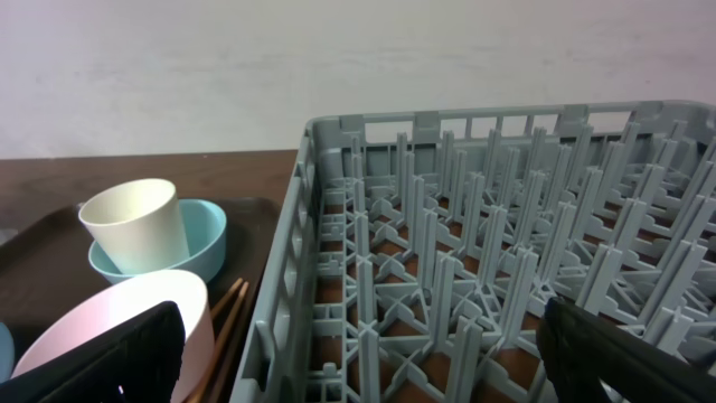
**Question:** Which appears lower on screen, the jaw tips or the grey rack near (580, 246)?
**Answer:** the jaw tips

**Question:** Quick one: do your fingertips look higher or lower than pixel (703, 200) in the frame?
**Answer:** lower

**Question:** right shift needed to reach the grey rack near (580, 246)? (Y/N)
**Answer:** Y

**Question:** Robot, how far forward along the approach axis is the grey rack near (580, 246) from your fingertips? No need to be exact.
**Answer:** 22 cm

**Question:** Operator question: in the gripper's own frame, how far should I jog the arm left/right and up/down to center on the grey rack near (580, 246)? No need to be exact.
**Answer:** right 21 cm and down 11 cm

